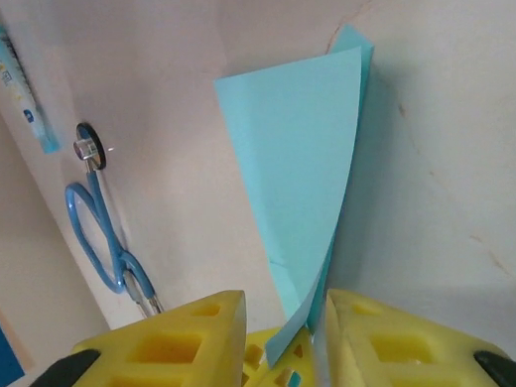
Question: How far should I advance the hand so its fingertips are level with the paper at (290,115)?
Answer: Looks like 8.5 centimetres.

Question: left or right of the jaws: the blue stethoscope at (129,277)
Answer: Going by the photo, left.

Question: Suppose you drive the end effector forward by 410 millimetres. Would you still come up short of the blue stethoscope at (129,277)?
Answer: nope

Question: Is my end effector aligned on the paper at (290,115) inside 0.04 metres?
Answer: yep

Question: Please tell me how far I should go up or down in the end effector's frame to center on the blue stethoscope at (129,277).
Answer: Move 21.6 centimetres down.

